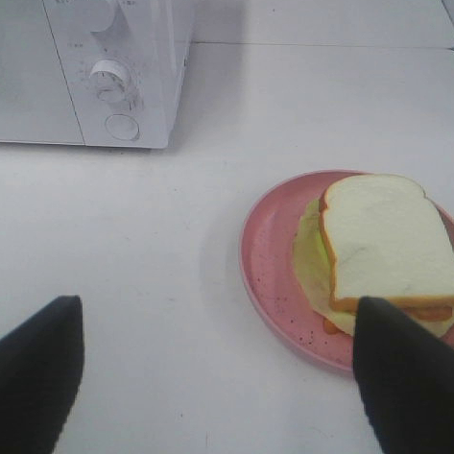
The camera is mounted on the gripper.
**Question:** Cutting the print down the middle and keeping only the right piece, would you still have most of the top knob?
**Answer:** No

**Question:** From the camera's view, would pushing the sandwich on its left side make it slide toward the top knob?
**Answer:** No

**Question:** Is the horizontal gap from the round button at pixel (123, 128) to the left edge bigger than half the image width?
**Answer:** No

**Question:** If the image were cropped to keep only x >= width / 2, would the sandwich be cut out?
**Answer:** No

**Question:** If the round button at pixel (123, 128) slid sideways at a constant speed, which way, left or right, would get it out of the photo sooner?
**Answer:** Left

